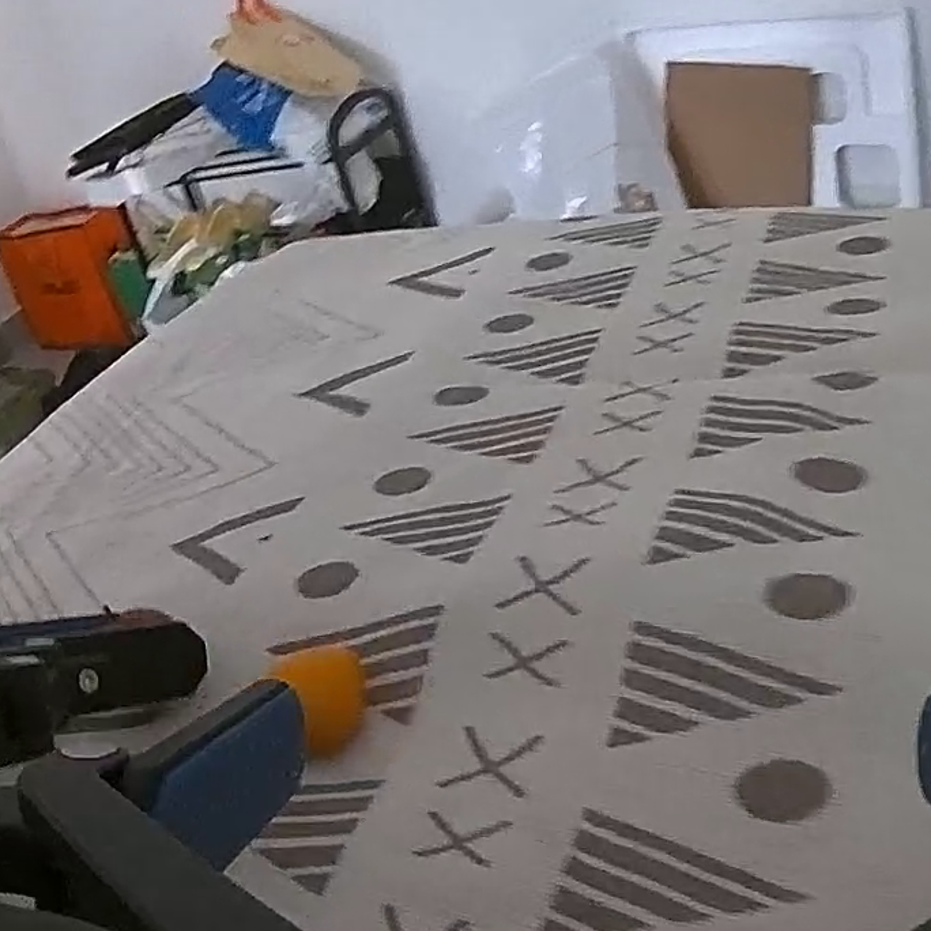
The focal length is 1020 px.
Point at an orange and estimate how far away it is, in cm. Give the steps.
Location: (324, 677)
Endpoints: (304, 651), (352, 740)
Apparent span = √((352 - 304)² + (740 - 651)²) = 101 px
Actual span ≈ 2.3 cm
Distance from the camera = focal length · actual span / apparent span = 1020 · 2.3 / 101 = 23.2 cm
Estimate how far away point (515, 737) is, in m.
0.214
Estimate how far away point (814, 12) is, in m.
1.439
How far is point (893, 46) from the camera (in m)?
1.407
